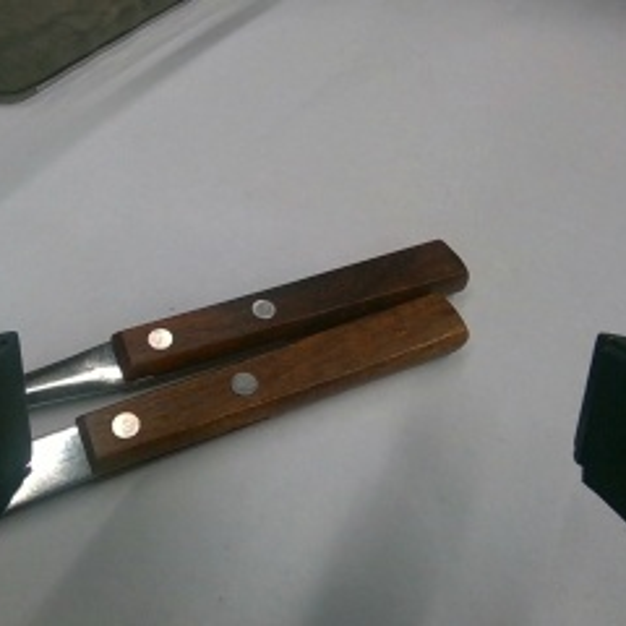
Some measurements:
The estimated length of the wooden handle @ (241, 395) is 10 centimeters.
